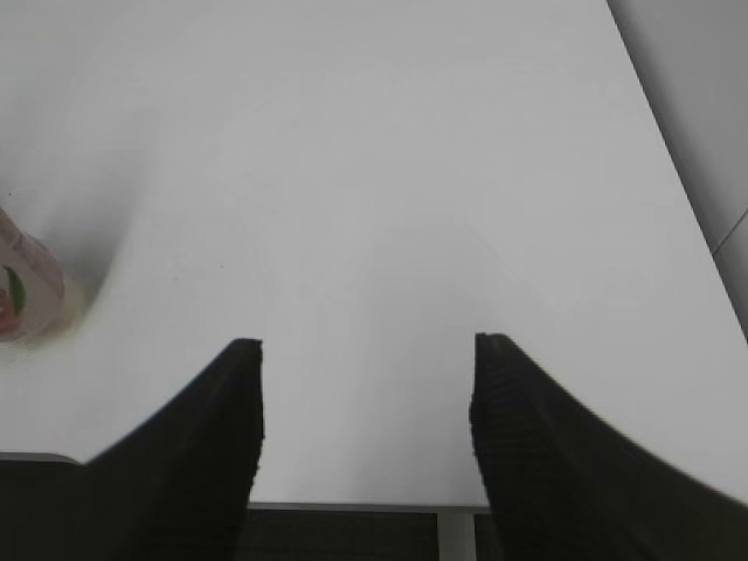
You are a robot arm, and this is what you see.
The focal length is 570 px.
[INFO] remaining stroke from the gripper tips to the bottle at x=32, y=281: 18.9 cm.
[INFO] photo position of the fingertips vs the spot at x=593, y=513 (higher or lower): Higher.
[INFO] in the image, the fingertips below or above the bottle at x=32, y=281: Below.
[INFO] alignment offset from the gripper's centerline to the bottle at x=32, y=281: Left: 18.3 cm / down: 6.9 cm.
